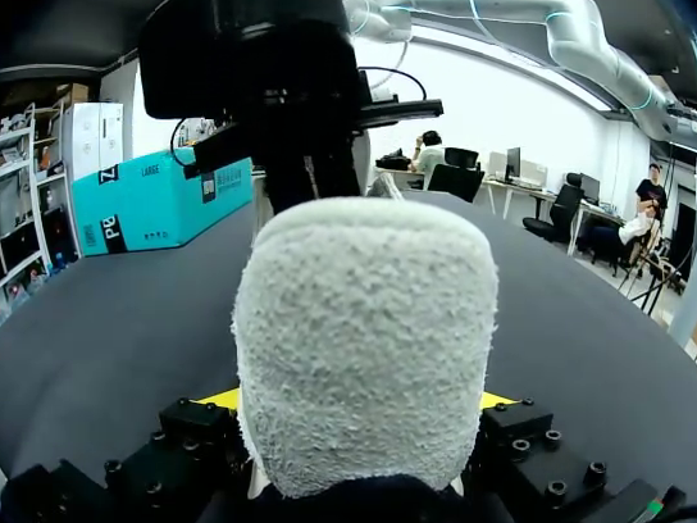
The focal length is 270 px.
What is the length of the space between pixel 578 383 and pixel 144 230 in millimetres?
576

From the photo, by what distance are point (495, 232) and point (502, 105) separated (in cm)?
346.7

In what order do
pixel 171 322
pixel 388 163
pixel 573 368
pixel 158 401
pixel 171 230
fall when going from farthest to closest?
pixel 388 163
pixel 171 230
pixel 171 322
pixel 573 368
pixel 158 401

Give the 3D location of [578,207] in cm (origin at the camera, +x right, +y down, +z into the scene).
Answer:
(257.8, -69.3, 220.0)

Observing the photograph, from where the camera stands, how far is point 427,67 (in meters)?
2.579

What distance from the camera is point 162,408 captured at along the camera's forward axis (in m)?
0.116

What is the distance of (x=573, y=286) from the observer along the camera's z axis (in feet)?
0.923

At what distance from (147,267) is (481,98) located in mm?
3748

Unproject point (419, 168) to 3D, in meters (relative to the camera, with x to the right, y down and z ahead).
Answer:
(0.664, -0.891, 2.407)

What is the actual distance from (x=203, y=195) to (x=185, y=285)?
0.247m

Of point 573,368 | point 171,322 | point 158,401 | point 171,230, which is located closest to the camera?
point 158,401

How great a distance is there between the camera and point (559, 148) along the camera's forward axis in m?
2.877

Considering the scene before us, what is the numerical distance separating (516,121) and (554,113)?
0.810m

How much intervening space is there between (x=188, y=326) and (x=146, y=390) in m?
0.074

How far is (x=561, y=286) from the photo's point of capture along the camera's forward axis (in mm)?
280

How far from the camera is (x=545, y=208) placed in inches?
112.79

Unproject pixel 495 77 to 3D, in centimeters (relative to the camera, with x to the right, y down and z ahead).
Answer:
(187.8, -249.1, 257.3)

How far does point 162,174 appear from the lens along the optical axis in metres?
0.324

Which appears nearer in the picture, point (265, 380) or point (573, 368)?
point (265, 380)

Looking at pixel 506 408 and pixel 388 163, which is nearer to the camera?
pixel 506 408

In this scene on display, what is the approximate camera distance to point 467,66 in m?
2.543

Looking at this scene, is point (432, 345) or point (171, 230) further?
point (171, 230)

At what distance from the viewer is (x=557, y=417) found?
0.109m
